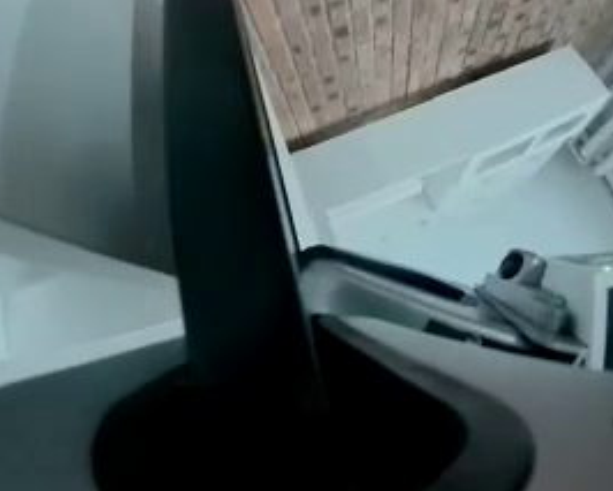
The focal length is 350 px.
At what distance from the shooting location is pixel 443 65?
1030 millimetres

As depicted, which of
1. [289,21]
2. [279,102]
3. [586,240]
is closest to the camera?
[289,21]

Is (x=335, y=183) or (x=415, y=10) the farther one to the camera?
(x=335, y=183)

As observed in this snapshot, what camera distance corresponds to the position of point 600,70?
152.5 centimetres

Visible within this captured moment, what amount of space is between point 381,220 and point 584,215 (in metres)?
1.536

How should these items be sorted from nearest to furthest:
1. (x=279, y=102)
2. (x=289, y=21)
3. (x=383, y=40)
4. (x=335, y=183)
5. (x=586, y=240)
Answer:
(x=289, y=21) < (x=383, y=40) < (x=279, y=102) < (x=335, y=183) < (x=586, y=240)

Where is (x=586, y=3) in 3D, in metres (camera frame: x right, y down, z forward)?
(1.100, -0.832, 0.896)

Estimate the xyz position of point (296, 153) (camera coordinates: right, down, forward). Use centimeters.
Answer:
(-3.5, -31.2, 115.5)

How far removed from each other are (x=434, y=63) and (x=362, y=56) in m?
0.307

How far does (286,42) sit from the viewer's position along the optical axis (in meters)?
0.744

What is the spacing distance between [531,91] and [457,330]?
4.215ft

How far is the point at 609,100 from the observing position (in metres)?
1.552

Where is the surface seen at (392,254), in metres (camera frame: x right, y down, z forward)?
(0.535, 0.068, 2.178)

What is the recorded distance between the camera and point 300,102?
0.996 m

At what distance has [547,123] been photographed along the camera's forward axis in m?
1.009

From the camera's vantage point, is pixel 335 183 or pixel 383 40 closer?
pixel 383 40

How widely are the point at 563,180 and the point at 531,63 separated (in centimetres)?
142.7

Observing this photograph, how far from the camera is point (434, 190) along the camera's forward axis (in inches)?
62.22

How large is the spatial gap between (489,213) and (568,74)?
1.212 metres

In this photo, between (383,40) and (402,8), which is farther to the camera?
(383,40)

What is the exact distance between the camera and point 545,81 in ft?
3.380

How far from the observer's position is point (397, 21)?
778 millimetres

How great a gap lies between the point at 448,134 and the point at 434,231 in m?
1.187
